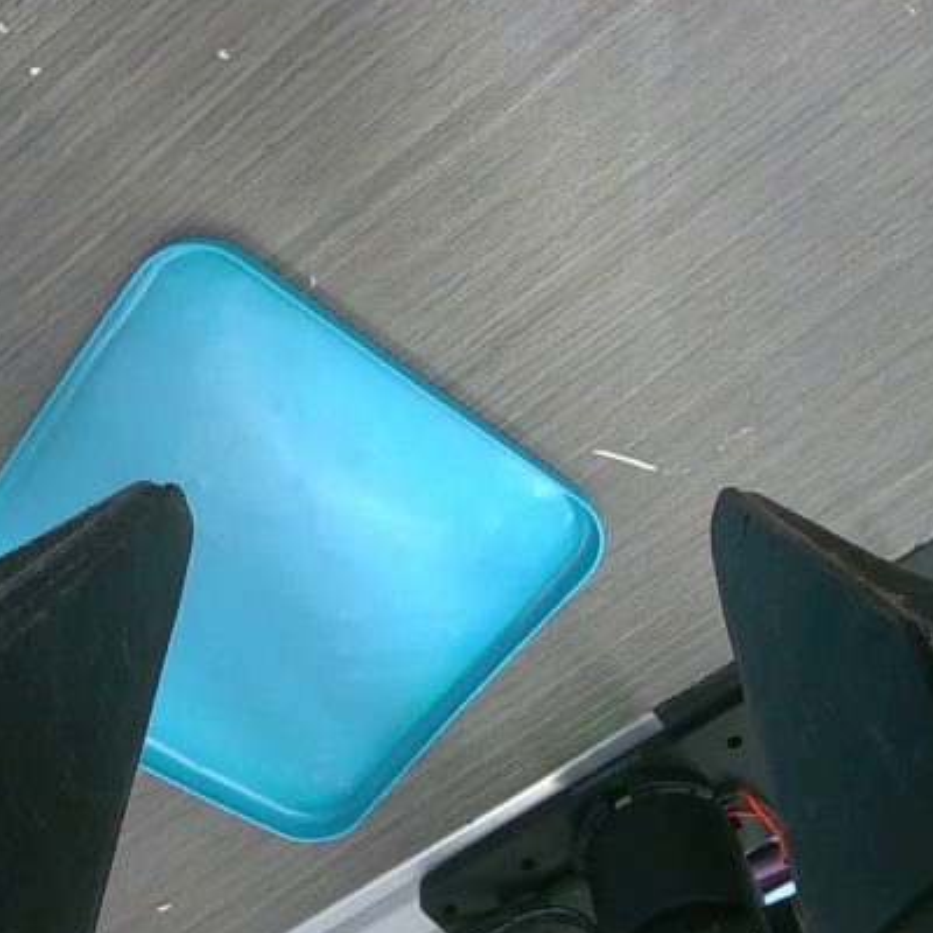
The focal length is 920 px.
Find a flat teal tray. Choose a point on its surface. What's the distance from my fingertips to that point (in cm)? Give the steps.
Where the fingertips would meet: pixel (447, 502), depth ≈ 14.9 cm
Flat teal tray: pixel (306, 528), depth ≈ 32.5 cm
Ahead = object depth - fingertip depth = 32.5 - 14.9 = 17.6 cm
Right of the fingertips ≈ -5.4 cm
Down from the fingertips ≈ 3.1 cm
Straight-line distance = √(ahead² + right² + down²) = √(17.6² + (-5.4)² + 3.1²) = 18.7 cm
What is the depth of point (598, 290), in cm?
30.2
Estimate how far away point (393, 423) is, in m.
0.313
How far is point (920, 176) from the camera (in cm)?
29.6
